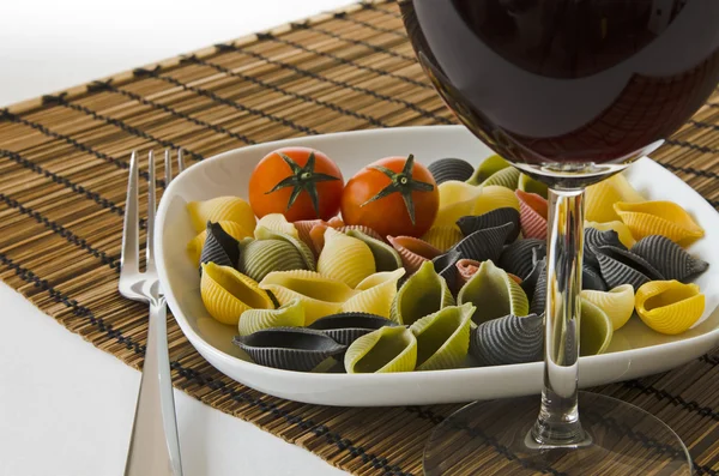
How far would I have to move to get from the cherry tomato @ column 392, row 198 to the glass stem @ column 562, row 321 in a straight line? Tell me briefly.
Straight line: 5.4 inches.
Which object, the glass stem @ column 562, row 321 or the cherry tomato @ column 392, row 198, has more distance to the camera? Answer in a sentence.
The cherry tomato is further.
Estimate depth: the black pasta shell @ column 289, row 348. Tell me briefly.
Roughly 17.9 inches from the viewpoint.
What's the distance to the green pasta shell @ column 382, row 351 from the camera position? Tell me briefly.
About 17.9 inches from the camera.
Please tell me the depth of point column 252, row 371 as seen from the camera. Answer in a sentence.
It's roughly 17.2 inches from the lens.
